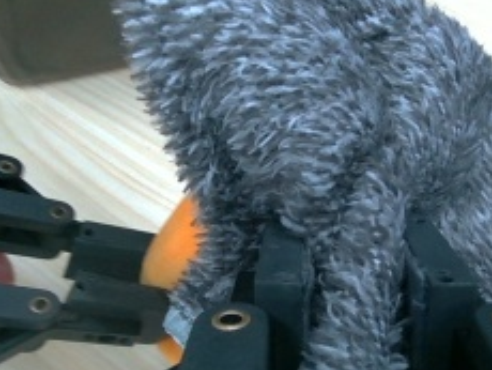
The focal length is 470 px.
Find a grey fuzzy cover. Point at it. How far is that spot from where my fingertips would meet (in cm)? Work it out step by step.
Where the fingertips would meet: pixel (341, 242), depth ≈ 11.2 cm
Grey fuzzy cover: pixel (366, 140), depth ≈ 8.9 cm
Forward = object depth - fingertip depth = 8.9 - 11.2 = -2.3 cm
Right of the fingertips ≈ 0.3 cm
Down from the fingertips ≈ -2.1 cm
Total distance = sqrt(forward^2 + right^2 + down^2) = sqrt((-2.3)^2 + 0.3^2 + (-2.1)^2) = 3.1 cm
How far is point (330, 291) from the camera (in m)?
0.084
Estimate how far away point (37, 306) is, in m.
0.129
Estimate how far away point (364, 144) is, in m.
0.089
